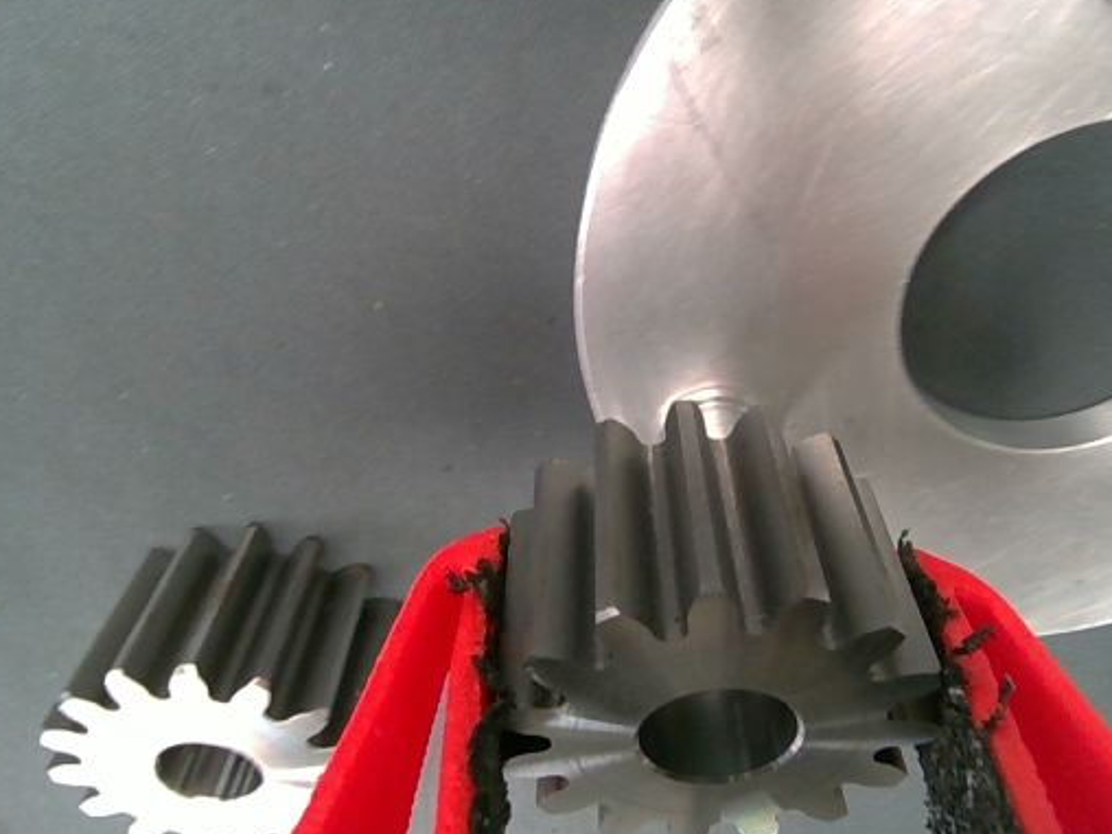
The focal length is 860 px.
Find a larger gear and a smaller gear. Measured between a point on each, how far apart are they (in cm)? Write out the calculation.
Larger gear: at (719, 657), depth ≈ 7.6 cm
Smaller gear: at (202, 712), depth ≈ 12.6 cm
Gap across the image ≈ 7.5 cm
Depth gap = 12.6 - 7.6 = 5.0 cm
Total distance = √(gap across the image² + depth gap²) = √(7.5² + 5.0²) = 9.0 cm
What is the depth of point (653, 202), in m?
0.108
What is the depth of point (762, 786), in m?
0.087
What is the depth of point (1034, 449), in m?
0.131
